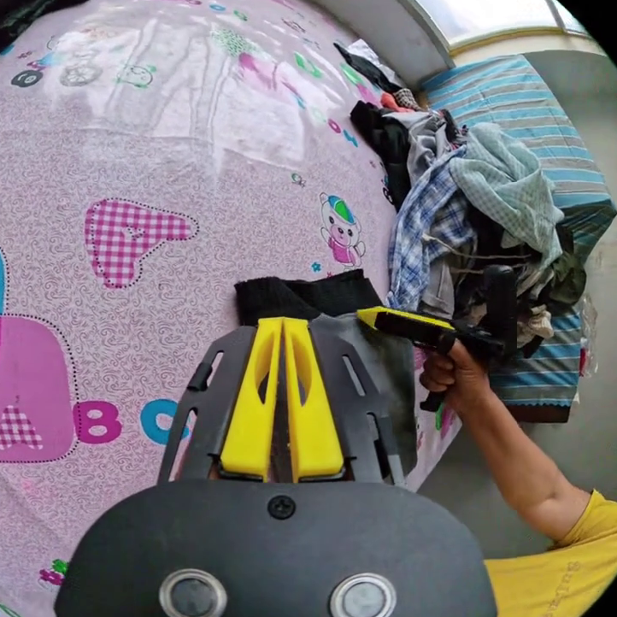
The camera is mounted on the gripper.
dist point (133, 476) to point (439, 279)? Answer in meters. Approximately 0.75 m.
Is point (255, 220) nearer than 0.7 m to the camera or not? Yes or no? Yes.
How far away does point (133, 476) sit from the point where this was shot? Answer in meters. Approximately 0.17 m.
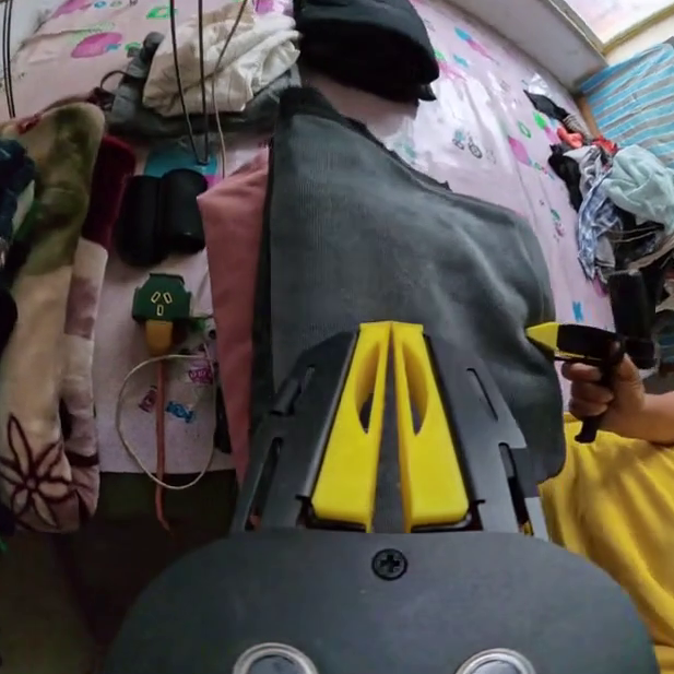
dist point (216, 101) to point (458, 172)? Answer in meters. Approximately 0.76 m.
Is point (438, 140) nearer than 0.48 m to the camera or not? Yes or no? No.
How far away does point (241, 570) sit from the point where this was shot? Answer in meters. Approximately 0.05 m.
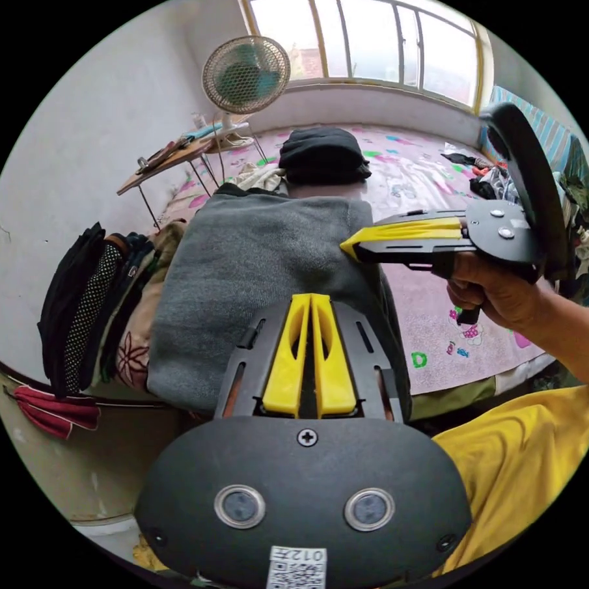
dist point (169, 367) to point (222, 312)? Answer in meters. Approximately 0.10 m.
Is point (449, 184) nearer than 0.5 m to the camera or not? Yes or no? No.
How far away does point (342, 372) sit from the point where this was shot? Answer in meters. Approximately 0.07 m.
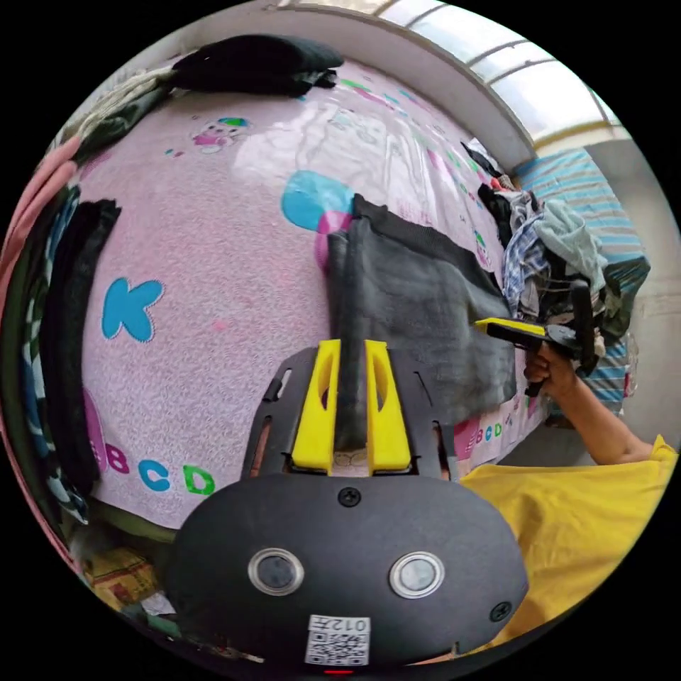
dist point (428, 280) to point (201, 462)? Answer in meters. Approximately 0.48 m.
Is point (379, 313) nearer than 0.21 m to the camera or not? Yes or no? No.
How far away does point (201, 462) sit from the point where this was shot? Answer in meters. Approximately 0.21 m.
